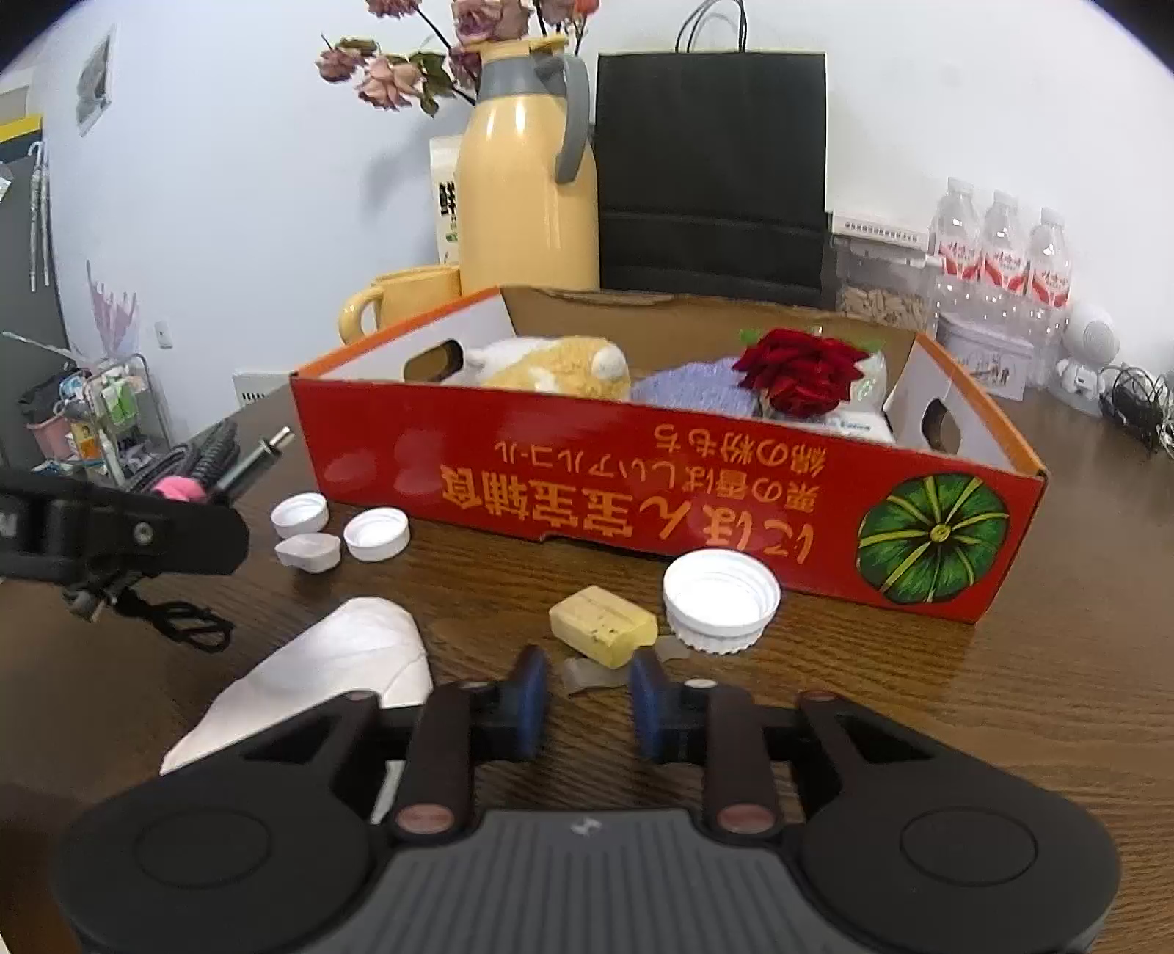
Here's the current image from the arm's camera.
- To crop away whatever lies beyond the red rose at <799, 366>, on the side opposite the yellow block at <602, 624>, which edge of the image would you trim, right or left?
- right
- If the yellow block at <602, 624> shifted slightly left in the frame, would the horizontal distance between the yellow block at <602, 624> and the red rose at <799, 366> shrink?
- no
